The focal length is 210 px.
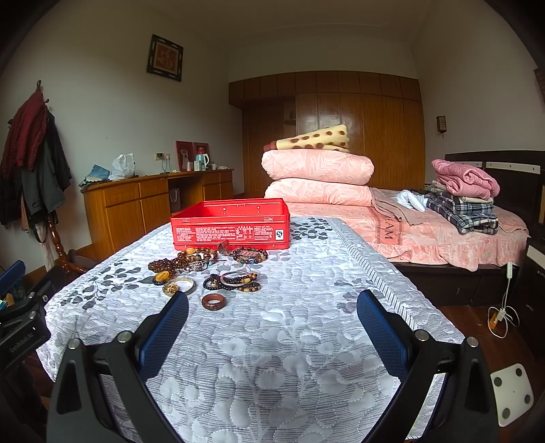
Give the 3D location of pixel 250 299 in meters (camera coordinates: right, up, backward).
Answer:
(-0.027, -0.082, -0.248)

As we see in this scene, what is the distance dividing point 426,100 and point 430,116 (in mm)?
335

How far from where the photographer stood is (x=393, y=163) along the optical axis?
296.2cm

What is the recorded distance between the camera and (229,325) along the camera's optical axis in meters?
0.200

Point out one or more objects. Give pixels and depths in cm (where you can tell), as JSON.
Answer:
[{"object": "metal bangle", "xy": [181, 285]}, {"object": "white scale", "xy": [511, 392]}, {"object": "brown wooden ring", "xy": [213, 302]}, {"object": "open red tin box", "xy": [231, 225], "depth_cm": 39.0}, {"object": "grey leaf-patterned quilt", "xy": [290, 341], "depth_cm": 17.5}]

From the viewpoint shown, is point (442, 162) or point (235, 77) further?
point (235, 77)

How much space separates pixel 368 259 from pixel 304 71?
3943 millimetres

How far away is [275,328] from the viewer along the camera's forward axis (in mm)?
194

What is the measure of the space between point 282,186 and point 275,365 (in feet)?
3.651

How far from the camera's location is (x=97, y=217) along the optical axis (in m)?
1.289

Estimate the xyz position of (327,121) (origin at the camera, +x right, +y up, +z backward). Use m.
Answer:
(0.939, 1.885, -3.123)

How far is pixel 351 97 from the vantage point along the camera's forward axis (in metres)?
2.846

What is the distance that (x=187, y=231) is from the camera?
391mm

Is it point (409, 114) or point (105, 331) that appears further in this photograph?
point (409, 114)

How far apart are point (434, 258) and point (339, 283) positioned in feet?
2.835

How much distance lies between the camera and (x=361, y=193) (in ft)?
3.534

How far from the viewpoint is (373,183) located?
318.1cm
